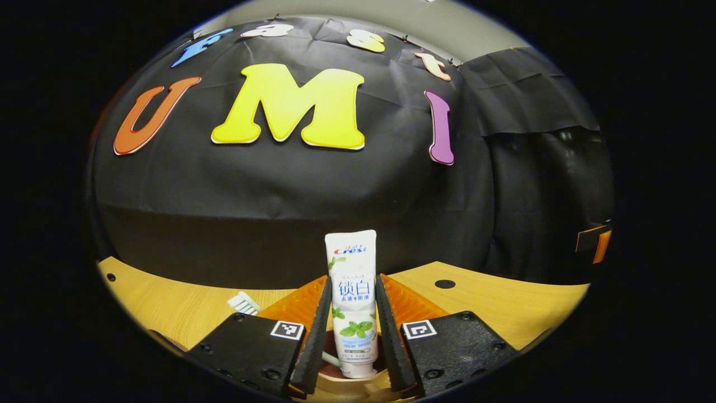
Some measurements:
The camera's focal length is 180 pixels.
please estimate depth for the white toothpaste tube at (x=352, y=268)
12.5cm
What's the depth of pixel (x=276, y=112) in this frame?
30.9cm
50cm: is pixel (x=418, y=292) farther than that from the camera? (yes/no)
No
Please tell me the depth of pixel (x=365, y=88) as seen from the camera.
41.4cm
